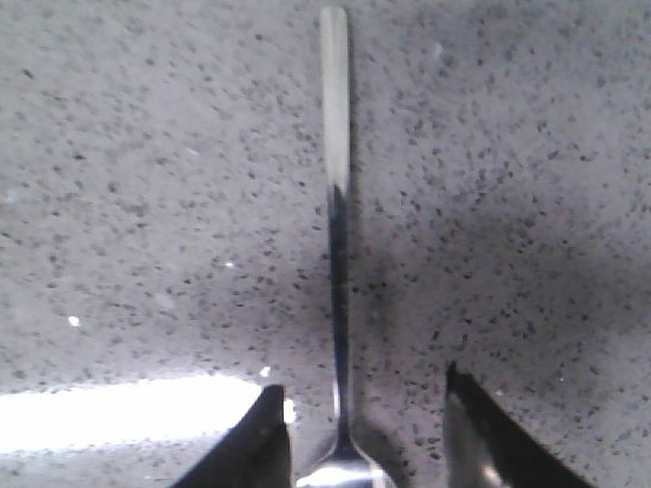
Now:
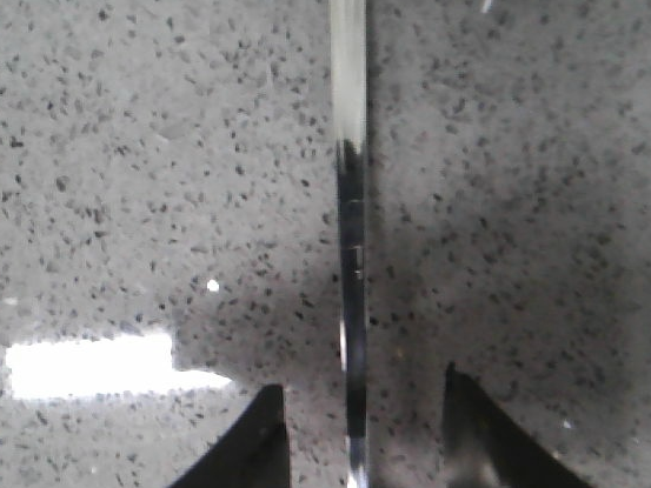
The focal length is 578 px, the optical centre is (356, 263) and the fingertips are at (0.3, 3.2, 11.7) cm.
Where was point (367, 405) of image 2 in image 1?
[350, 357]
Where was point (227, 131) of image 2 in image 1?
[243, 145]
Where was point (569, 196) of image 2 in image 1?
[503, 192]
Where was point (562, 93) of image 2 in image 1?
[494, 115]
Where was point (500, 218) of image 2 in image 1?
[451, 208]
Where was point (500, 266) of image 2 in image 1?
[452, 245]
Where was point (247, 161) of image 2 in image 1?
[257, 168]
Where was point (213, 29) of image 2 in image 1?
[233, 72]
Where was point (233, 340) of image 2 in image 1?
[244, 306]
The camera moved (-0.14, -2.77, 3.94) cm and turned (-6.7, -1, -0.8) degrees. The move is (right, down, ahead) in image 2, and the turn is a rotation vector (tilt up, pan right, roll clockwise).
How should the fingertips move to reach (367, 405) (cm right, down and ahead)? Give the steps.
Same point in image 1: (350, 357)
Lens distortion: small
Without the rotation = (350, 357) rotated by (6.7, 1, 0.8) degrees = (359, 289)
Shift in y = 289 - 405 = -116 px
Pixels from centre = 289 - 263 = 26 px
Depth = (focal length * move down - pixels from centre * move ahead) / shift = (578 * (-2.77) - 26 * 3.94) / (-116) = (-1601.06 - 102.44) / (-116) = -1703.5 / (-116) = 14.7 cm
Right of the camera = (x - centre x) * depth / focal length = (367 - 356) * 14.7 / 578 = 0.3 cm
Down from the camera = (y - centre y) * depth / focal length = (405 - 263) * 14.7 / 578 = 3.6 cm
From the fingertips = (right, down, depth) - fingertips = (0.3, 3.6, 14.7) - (0.3, 3.2, 11.7) = (0.0, 0.4, 3.0) cm
Between the fingers? no
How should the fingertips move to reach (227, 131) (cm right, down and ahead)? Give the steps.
Same point in image 1: (243, 145)
Lens distortion: small
Without the rotation = (243, 145) rotated by (6.7, 1, 0.8) degrees = (252, 71)
Shift in y = 71 - 131 = -60 px
Pixels from centre = 71 - 263 = -192 px
Depth = (focal length * move down - pixels from centre * move ahead) / shift = (578 * (-2.77) - (-192) * 3.94) / (-60) = (-1601.06 - (-756.48)) / (-60) = -844.58 / (-60) = 14.1 cm
Right of the camera = (x - centre x) * depth / focal length = (227 - 356) * 14.1 / 578 = -3.1 cm
Down from the camera = (y - centre y) * depth / focal length = (131 - 263) * 14.1 / 578 = -3.2 cm
From the fingertips = (right, down, depth) - fingertips = (-3.1, -3.2, 14.1) - (0.3, 3.2, 11.7) = (-3.4, -6.4, 2.4) cm
Between the fingers? no
